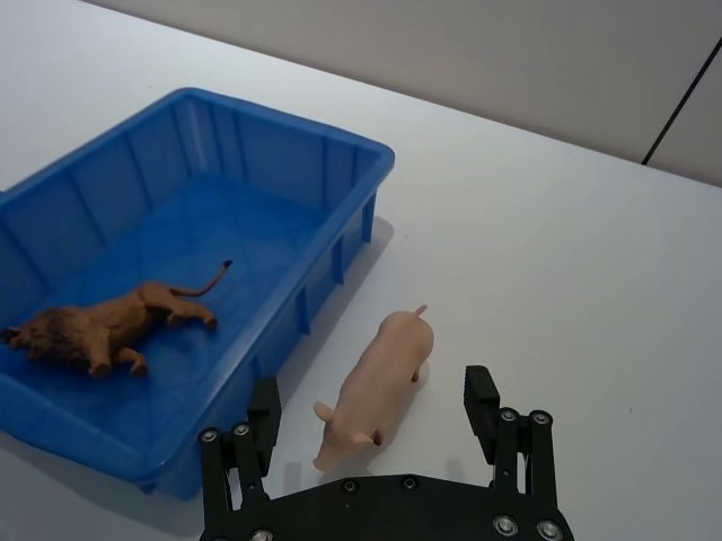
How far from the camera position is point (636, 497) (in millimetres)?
227

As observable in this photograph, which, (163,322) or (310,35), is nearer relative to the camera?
(163,322)

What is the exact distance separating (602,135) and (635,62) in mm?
73

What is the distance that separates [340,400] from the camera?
21.0 centimetres

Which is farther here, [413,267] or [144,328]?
[413,267]

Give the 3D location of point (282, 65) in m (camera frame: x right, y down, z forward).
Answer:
(-0.090, -0.245, 0.527)

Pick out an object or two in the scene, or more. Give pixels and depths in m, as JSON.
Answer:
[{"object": "peach-pink doll", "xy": [380, 375], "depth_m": 0.216}, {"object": "brown lion toy", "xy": [94, 322], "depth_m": 0.236}]

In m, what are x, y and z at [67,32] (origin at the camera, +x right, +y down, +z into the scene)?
(-0.363, -0.299, 0.549)

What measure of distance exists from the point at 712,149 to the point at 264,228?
1.376 ft

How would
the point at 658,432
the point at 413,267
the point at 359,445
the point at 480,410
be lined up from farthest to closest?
the point at 413,267 > the point at 658,432 > the point at 359,445 > the point at 480,410

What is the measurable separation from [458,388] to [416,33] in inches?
14.77

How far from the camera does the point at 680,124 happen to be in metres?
0.412

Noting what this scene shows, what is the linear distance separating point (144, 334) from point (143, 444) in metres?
0.069

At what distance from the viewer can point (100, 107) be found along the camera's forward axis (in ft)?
1.467

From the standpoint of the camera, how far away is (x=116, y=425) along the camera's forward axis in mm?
230

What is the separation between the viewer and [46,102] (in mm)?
447

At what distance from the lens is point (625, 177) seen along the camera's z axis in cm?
42.4

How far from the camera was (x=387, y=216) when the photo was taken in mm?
363
